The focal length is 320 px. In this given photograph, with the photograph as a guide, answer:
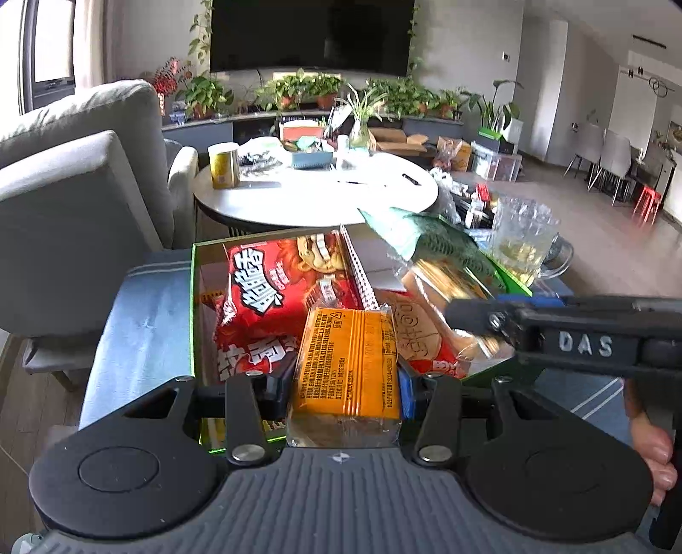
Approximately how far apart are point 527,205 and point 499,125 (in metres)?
2.93

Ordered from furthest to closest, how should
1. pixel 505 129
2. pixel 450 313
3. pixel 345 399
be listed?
pixel 505 129 > pixel 450 313 > pixel 345 399

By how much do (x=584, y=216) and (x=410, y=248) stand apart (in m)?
3.07

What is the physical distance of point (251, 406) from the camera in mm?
81

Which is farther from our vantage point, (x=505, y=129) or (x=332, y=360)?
(x=505, y=129)

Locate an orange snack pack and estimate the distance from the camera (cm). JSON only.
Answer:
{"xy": [348, 362], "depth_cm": 12.6}

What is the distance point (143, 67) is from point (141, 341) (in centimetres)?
237.7

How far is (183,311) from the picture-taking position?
0.30 metres

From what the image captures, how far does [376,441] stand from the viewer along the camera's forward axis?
0.371 ft

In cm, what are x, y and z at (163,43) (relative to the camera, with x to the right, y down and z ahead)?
(-125.1, -170.3, 148.8)

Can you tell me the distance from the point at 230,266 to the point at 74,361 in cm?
71.9

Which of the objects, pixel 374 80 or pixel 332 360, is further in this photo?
pixel 374 80

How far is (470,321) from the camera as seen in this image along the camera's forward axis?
14.4 centimetres

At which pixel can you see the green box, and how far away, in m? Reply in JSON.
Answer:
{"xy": [193, 298], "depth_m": 0.221}

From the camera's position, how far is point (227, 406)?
0.08 meters

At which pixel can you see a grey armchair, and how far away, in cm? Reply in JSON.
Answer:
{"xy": [77, 205], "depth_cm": 30.0}

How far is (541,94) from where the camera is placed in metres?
3.06

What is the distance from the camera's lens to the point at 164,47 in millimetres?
1509

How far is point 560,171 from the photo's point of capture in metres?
3.51

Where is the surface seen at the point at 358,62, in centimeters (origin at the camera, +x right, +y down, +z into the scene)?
(13.1, -178.6, 209.4)

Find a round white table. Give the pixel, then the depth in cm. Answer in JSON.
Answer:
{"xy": [316, 196], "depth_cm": 79.0}
